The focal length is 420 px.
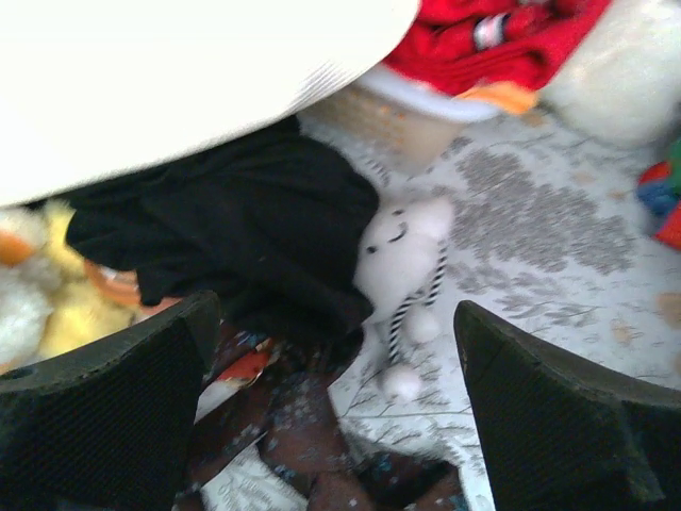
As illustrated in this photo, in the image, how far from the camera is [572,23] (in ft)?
0.606

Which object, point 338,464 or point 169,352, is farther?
point 338,464

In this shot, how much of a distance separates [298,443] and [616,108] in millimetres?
317

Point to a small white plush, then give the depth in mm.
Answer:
(399,256), 235 mm

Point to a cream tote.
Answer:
(160,73)

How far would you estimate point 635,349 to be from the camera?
0.838 feet

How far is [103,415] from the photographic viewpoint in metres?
0.080

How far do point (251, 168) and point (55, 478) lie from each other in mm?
166

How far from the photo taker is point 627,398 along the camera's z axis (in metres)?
0.067

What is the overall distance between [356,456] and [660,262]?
0.801 feet

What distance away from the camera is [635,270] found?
0.279 m

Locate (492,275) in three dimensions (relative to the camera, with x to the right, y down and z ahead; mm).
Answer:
(104, 9, 282)

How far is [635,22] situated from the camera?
0.865 ft

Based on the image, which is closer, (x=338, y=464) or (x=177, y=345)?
(x=177, y=345)

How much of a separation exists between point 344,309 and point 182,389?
97mm

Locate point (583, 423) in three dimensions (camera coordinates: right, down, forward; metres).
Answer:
(0.043, 0.028, 0.072)

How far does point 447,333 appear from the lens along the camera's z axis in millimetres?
256

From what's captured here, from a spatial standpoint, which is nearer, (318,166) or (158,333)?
(158,333)

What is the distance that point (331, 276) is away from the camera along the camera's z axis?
22.3 centimetres
